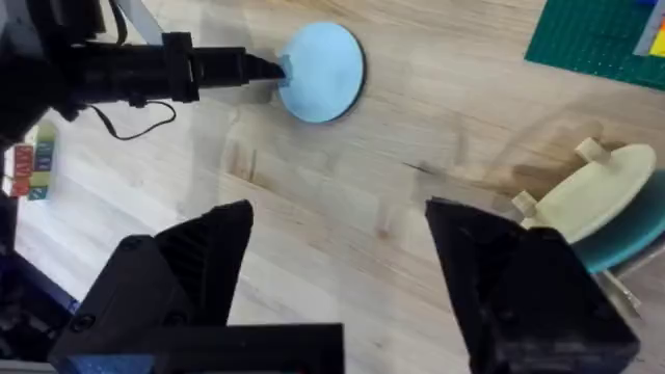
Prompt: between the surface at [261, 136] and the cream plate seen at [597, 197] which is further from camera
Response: surface at [261, 136]

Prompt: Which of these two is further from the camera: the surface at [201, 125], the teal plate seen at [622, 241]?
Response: surface at [201, 125]

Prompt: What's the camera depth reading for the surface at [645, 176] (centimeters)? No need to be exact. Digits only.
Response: 23

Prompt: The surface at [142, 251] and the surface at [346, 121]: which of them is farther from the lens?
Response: surface at [346, 121]

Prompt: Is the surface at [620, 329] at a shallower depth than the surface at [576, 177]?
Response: yes

